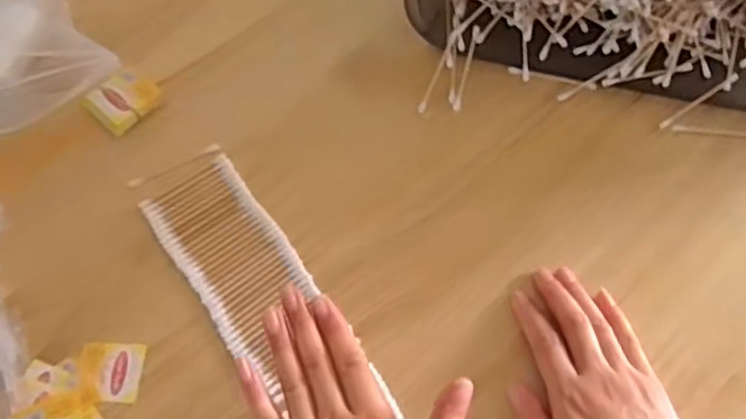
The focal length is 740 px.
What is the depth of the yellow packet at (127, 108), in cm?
57.5
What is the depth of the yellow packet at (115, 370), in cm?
49.9
